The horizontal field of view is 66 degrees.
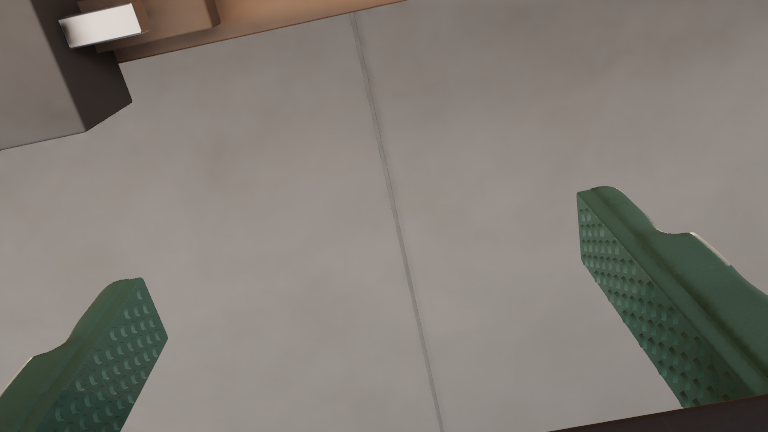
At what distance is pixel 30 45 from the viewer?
1.172ft

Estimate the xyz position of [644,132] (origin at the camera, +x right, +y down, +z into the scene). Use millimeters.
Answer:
(591, -189, 1334)

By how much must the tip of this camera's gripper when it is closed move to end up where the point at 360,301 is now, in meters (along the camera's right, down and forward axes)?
(-0.054, 0.204, 1.345)

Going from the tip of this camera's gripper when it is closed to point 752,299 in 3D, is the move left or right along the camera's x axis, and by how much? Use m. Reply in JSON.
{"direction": "right", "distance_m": 0.064}

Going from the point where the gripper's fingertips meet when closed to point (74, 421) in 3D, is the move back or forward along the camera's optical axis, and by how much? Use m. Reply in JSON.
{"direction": "back", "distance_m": 0.039}

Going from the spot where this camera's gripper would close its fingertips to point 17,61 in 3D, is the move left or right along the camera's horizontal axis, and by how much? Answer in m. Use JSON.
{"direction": "left", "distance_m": 0.219}

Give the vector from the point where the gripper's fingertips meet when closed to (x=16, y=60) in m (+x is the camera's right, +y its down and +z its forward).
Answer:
(-0.220, -0.109, 0.209)

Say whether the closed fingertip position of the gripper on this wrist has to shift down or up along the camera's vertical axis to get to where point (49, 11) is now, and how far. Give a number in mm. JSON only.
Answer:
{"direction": "up", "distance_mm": 140}

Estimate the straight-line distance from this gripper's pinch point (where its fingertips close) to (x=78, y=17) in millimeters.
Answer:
319

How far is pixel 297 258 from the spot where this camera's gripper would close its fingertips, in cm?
131.0

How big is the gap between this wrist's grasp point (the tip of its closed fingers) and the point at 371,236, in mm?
1271

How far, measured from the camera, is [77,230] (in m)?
1.40

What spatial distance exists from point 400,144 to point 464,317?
49.8cm

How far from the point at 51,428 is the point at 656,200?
4.858 ft

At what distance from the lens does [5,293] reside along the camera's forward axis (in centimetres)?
146.1

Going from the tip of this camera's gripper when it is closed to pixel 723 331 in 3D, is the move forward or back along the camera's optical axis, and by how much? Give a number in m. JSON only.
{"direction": "back", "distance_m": 0.062}

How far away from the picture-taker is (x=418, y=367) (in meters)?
1.59

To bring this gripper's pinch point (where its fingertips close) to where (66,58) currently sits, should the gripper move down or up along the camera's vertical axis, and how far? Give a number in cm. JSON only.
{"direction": "up", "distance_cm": 11.4}

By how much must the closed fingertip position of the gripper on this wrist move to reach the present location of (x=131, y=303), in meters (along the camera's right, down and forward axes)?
(-0.056, 0.008, -0.009)

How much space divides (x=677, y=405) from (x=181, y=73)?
5.154 ft
